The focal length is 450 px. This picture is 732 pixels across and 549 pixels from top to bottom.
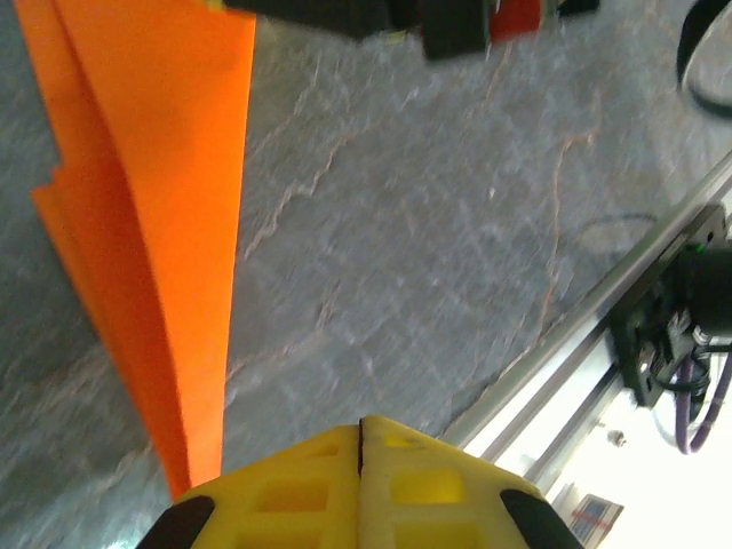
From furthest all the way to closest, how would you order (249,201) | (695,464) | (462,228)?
(695,464) → (462,228) → (249,201)

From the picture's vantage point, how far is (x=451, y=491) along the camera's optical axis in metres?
0.07

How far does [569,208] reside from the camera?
23.5 centimetres

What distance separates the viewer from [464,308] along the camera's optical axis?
18.5 centimetres

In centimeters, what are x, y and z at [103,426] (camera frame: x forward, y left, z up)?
(10.7, 6.1, -3.6)

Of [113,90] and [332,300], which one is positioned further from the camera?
[332,300]

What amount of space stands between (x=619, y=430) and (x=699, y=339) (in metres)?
0.10

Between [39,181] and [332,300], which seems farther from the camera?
[332,300]

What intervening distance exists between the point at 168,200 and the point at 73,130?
25 mm

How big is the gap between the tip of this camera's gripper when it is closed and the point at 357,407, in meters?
0.06

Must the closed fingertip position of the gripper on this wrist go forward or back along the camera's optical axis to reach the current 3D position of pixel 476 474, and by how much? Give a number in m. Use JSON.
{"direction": "back", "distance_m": 0.027}

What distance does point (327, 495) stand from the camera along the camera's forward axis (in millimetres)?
64

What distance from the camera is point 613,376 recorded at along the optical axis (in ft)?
0.87

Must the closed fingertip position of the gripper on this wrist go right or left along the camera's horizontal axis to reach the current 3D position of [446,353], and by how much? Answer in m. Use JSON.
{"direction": "right", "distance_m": 0.033}

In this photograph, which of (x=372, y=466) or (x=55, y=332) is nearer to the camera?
(x=372, y=466)

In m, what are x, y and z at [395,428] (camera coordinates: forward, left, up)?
(0.084, -0.007, -0.029)

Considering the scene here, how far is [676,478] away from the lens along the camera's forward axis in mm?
310

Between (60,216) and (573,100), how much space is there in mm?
243

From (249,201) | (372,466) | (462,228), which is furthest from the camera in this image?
(462,228)

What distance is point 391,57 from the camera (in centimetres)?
16.2

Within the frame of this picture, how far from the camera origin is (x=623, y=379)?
273 millimetres

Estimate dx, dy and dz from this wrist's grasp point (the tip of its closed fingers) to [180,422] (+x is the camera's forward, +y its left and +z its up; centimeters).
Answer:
(2.0, 4.7, -0.3)

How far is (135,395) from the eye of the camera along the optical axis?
11.0 centimetres

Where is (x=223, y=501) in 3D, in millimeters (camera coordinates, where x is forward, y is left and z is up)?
(62, 19, -31)

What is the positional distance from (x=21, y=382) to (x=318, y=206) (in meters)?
0.09

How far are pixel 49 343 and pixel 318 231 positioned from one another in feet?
0.25

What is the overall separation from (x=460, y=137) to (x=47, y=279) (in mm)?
151
